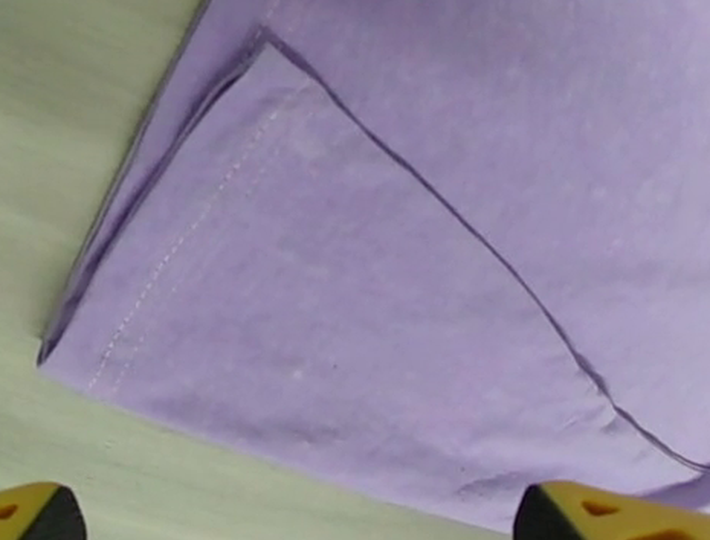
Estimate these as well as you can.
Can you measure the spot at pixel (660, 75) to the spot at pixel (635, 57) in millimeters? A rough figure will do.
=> My estimate is 13 millimetres.
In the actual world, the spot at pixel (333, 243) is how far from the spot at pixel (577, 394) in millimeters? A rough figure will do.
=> ~120 millimetres
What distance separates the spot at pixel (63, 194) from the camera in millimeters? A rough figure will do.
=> Its depth is about 147 millimetres.
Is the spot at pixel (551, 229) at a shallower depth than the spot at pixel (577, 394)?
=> Yes
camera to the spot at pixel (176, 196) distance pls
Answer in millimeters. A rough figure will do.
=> The camera is 155 millimetres from the spot at pixel (176, 196).
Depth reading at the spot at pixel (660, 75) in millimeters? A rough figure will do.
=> It's roughly 186 millimetres from the lens.
